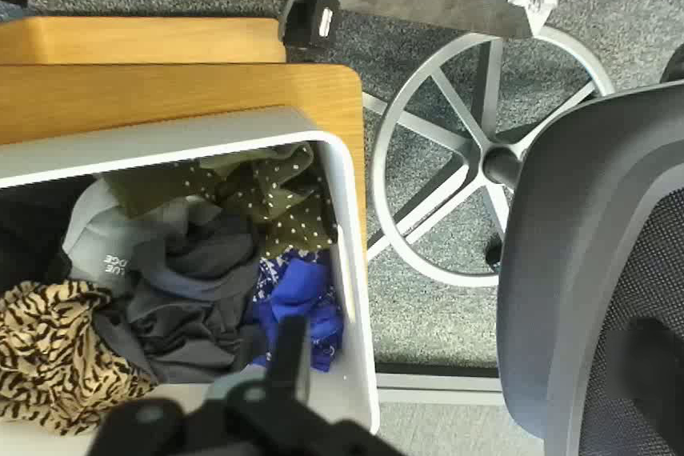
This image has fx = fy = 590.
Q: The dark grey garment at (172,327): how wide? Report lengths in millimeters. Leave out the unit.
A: 132
